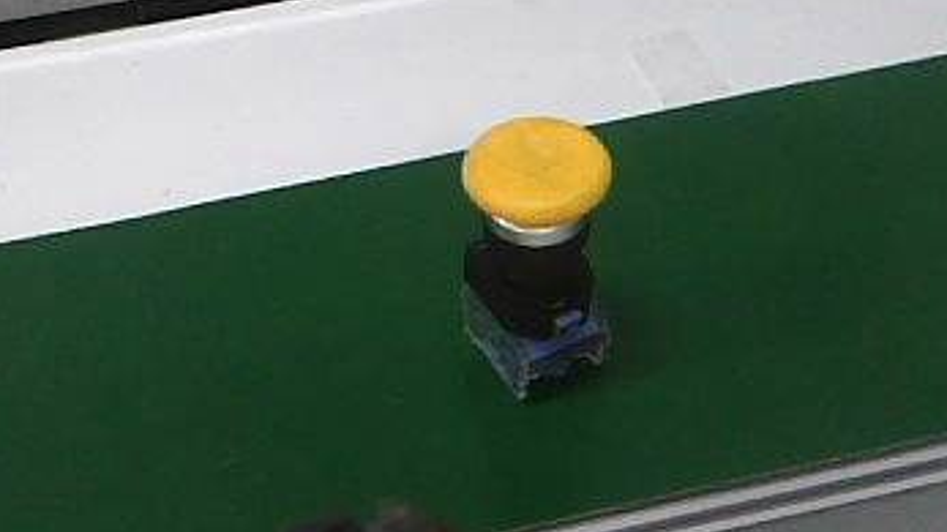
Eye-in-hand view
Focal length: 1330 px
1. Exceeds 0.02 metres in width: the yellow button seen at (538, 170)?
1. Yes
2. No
1
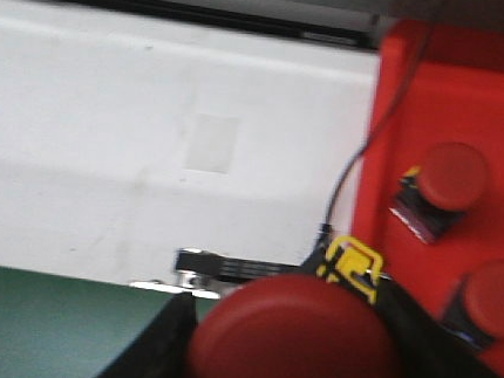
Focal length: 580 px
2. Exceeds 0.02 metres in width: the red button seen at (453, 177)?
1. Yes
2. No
1
